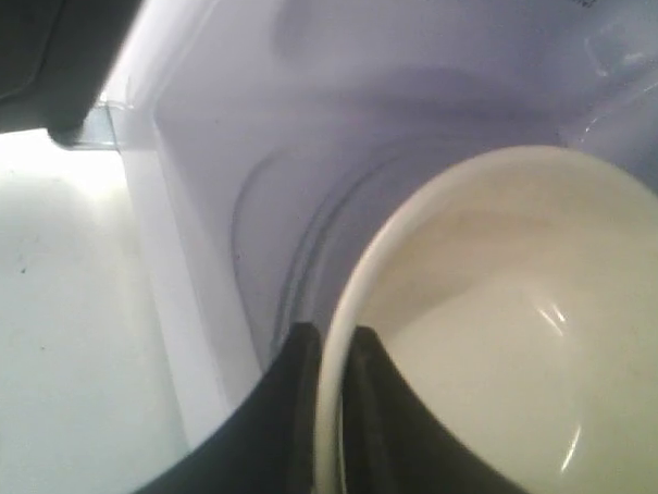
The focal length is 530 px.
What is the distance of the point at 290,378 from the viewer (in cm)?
9.2

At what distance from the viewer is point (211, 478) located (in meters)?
0.064

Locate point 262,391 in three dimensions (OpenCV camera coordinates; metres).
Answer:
(-0.011, 0.023, 0.089)

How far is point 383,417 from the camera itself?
0.082m

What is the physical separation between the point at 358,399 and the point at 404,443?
0.044 feet

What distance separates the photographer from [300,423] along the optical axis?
0.261 feet

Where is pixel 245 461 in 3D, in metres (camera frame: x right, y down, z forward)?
(-0.010, 0.027, 0.069)

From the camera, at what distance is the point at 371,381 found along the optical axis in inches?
3.64

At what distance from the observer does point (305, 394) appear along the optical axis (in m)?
0.088

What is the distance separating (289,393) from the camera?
87mm

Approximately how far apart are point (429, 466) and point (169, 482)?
32mm

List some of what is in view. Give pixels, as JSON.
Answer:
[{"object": "bowl", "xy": [508, 348]}]

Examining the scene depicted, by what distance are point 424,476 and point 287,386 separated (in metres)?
0.029

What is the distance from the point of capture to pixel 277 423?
0.079 meters
